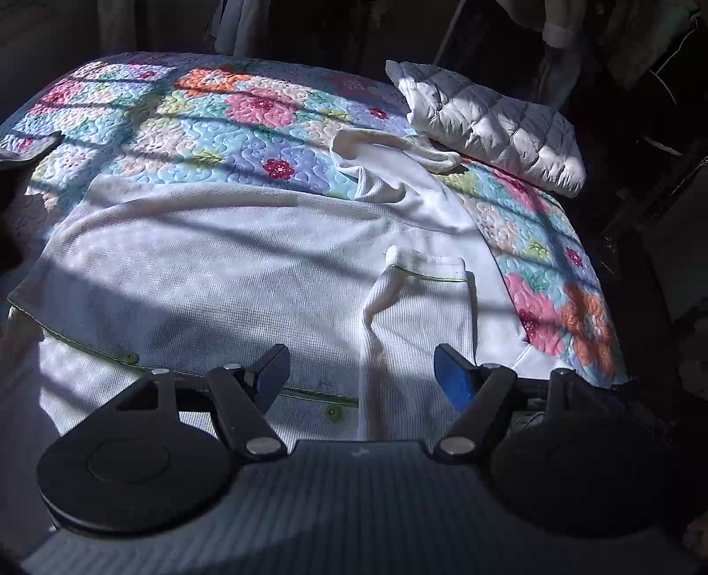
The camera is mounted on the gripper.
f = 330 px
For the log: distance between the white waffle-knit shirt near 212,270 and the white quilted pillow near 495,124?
0.649 metres.
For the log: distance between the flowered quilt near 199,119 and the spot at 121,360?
0.447 metres.
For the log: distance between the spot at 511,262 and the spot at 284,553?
0.536 metres.
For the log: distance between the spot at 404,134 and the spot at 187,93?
0.477 metres.
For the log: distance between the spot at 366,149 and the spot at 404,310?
0.288 metres.
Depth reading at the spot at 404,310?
0.392 metres.
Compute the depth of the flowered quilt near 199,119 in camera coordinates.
0.505 metres.
